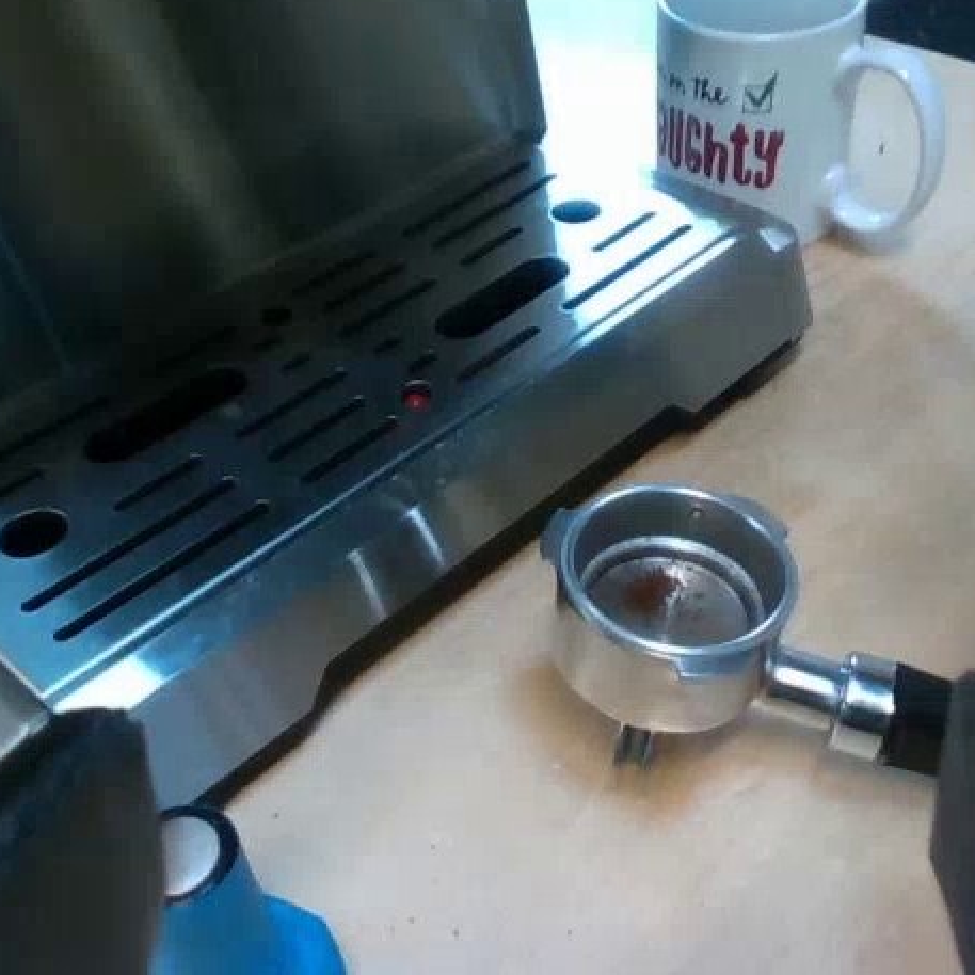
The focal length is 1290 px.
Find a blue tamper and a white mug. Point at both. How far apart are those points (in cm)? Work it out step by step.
Blue tamper: at (231, 901), depth ≈ 26.1 cm
White mug: at (754, 90), depth ≈ 49.4 cm
Gap in the image plane ≈ 27.8 cm
Depth gap = 49.4 − 26.1 = 23.3 cm
Straight-line distance = √(gap in the image plane² + depth gap²) = √(27.8² + 23.3²) = 36.3 cm
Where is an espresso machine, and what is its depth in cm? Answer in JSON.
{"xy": [135, 144], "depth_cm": 39.6}
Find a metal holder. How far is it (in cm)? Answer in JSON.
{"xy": [668, 592], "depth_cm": 34.1}
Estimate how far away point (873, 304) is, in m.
0.513
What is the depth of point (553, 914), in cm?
32.3
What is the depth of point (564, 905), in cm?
32.4
